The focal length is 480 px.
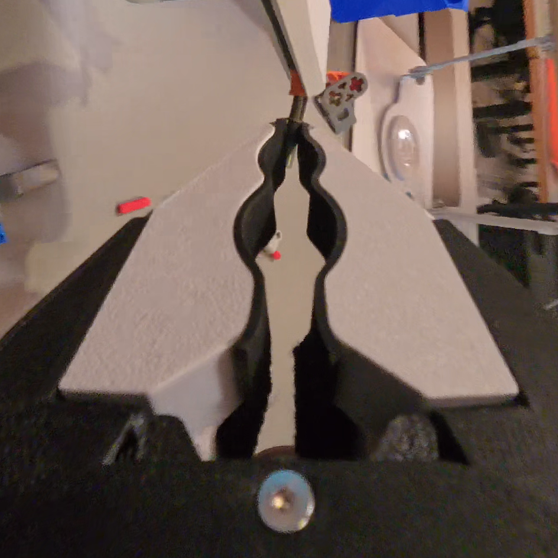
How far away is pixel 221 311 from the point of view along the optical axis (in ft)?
0.26

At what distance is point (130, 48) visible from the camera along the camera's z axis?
0.707 feet

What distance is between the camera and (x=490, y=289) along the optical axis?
8.1cm

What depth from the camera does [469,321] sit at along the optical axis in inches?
3.01

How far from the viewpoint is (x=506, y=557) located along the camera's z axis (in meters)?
0.05

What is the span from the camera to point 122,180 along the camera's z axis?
22.3 centimetres

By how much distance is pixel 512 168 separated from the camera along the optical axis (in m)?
3.77

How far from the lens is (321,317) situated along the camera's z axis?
0.08 meters

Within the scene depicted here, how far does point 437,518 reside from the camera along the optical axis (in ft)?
0.18
